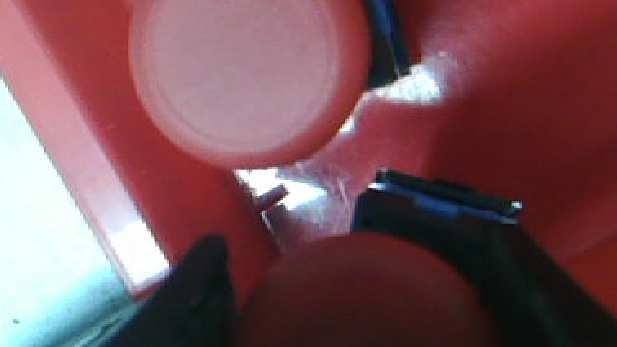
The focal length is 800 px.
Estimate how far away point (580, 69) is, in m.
0.190
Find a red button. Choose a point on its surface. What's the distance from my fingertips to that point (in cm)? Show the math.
Where the fingertips would meet: pixel (371, 295), depth ≈ 11.7 cm
Red button: pixel (251, 31), depth ≈ 12.3 cm
Forward = object depth − fingertip depth = 12.3 − 11.7 = 0.6 cm
Right of the fingertips ≈ -1.8 cm
Down from the fingertips ≈ -3.8 cm
Distance = √(forward² + right² + down²) = √(0.6² + (-1.8)² + (-3.8)²) = 4.2 cm
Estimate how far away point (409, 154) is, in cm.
19.8
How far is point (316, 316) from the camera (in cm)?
9.7
